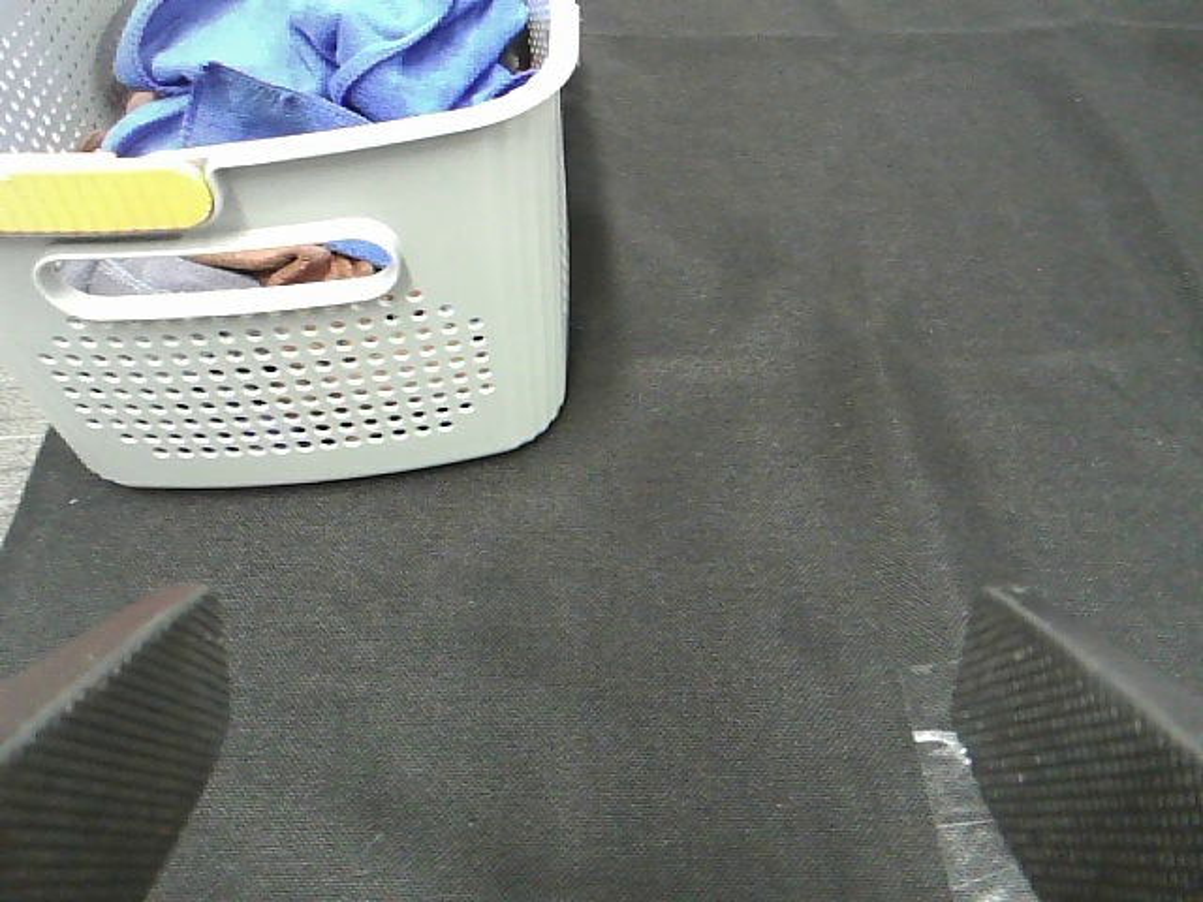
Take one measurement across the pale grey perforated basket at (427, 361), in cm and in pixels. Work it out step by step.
Physical span ≈ 23.0 cm
Edge pixels: (50, 417), (565, 207)
Span in pixels = √((565 − 50)² + (417 − 207)²) = 556 px
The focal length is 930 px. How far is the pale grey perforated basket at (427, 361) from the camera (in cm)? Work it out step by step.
Distance = focal length × physical span / span in pixels = 930 × 23.0 / 556 = 38.5 cm
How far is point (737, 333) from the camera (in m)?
0.50
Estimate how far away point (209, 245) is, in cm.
30.7
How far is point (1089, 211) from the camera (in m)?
0.56
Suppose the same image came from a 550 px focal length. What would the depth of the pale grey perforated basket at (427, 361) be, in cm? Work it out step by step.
Distance = focal length × physical span / span in pixels = 550 × 23.0 / 556 = 22.8 cm
